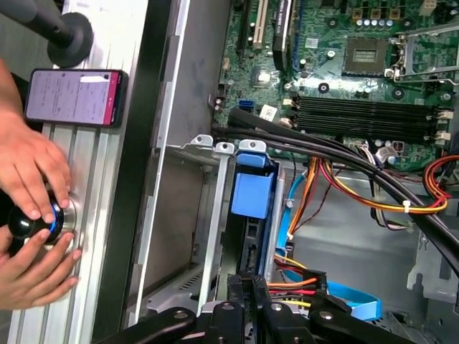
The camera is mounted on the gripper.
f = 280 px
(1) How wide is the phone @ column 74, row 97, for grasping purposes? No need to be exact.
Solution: Approximately 8 cm
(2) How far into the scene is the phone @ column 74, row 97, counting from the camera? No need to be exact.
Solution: Approximately 39 cm
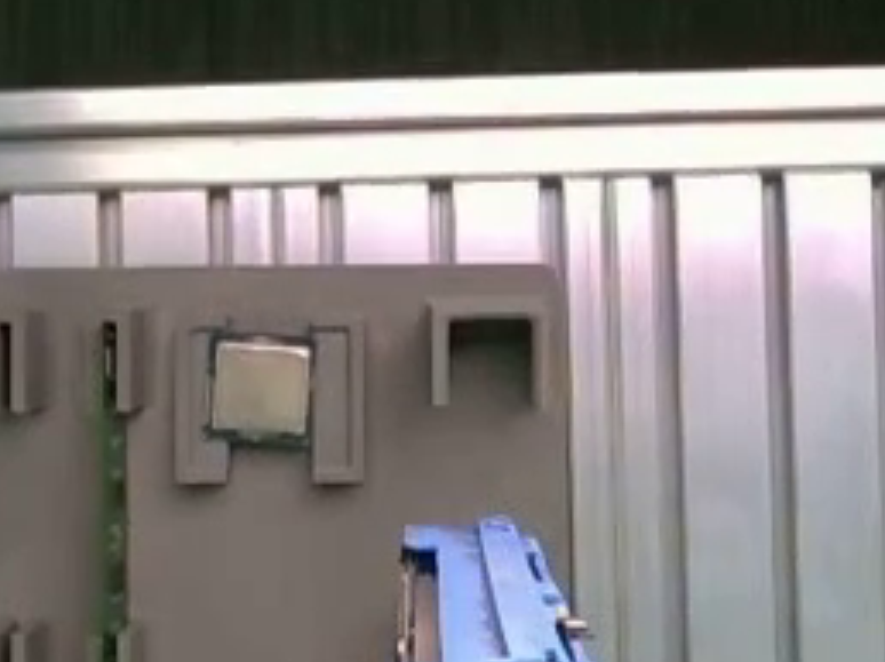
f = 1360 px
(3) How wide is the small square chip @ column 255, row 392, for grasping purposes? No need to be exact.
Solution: Approximately 3 cm
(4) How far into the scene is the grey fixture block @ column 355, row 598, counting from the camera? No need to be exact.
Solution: Approximately 47 cm
